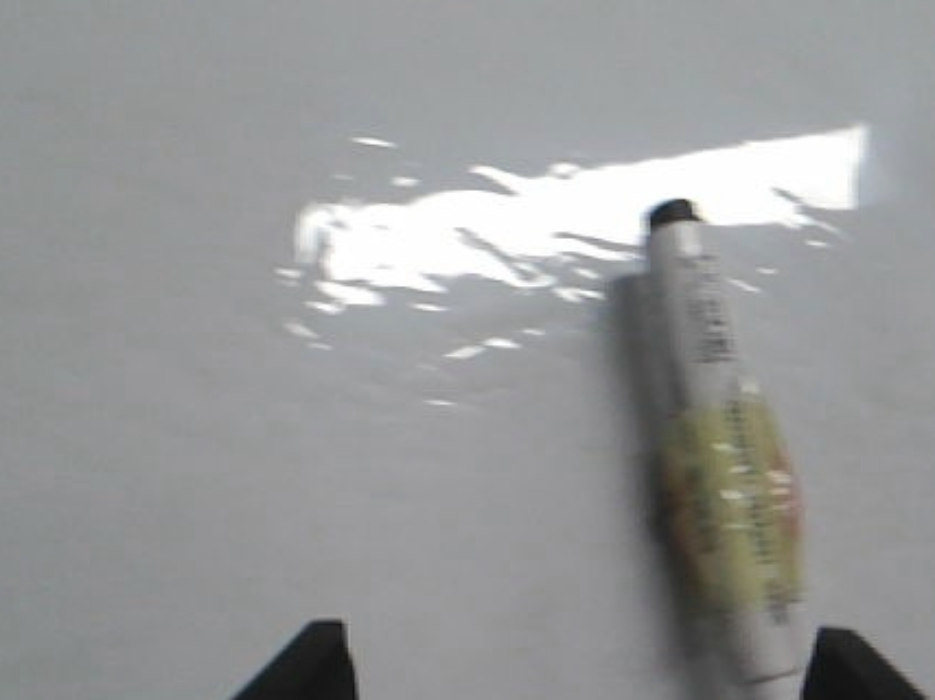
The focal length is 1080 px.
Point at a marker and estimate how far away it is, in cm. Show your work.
Location: (723, 464)
Endpoints: (665, 495), (790, 473)
Span in the image = √((790 - 665)² + (495 - 473)²) = 127 px
Actual span ≈ 2.8 cm
Distance = focal length × actual span / span in the image = 1080 × 2.8 / 127 = 23.8 cm
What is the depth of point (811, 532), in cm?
25.0
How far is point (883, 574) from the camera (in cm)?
25.1
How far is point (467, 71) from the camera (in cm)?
26.4
